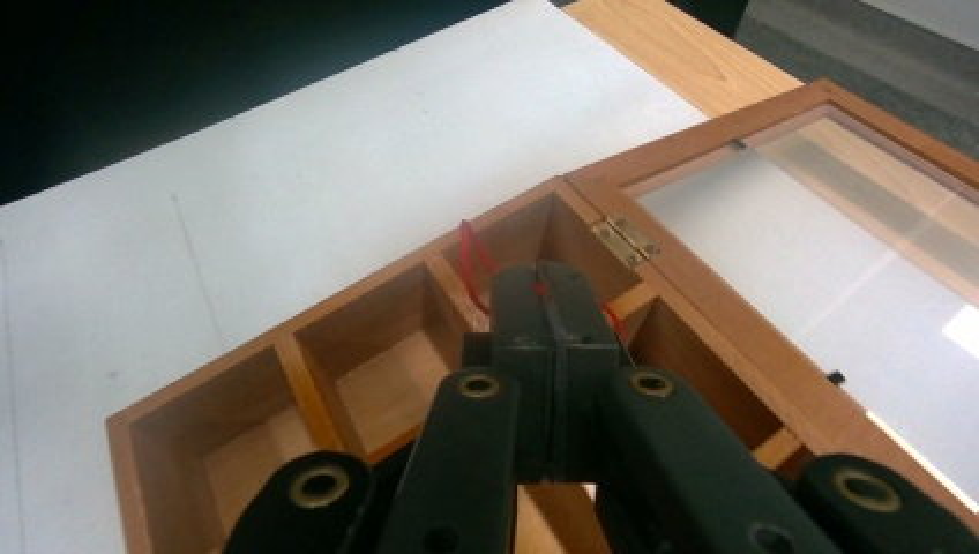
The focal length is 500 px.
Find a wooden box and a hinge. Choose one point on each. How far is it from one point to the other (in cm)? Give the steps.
Wooden box: at (783, 409), depth ≈ 15.6 cm
Hinge: at (613, 229), depth ≈ 19.9 cm
Offset in the image plane ≈ 7.4 cm
Depth offset = 19.9 - 15.6 = 4.3 cm
Distance = sqrt(offset in the image plane^2 + depth offset^2) = sqrt(7.4^2 + 4.3^2) = 8.6 cm
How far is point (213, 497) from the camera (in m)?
0.20
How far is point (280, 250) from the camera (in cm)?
26.8
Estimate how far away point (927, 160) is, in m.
0.25
